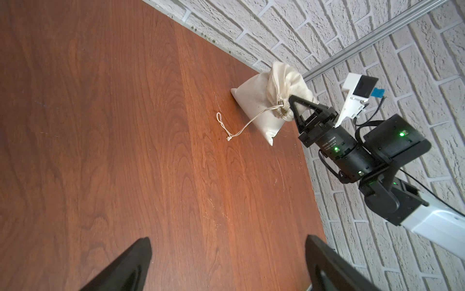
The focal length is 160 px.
- whats the distance gripper tips -> the knot near column 228, row 138
Tell me briefly.
- 333 millimeters, roughly.
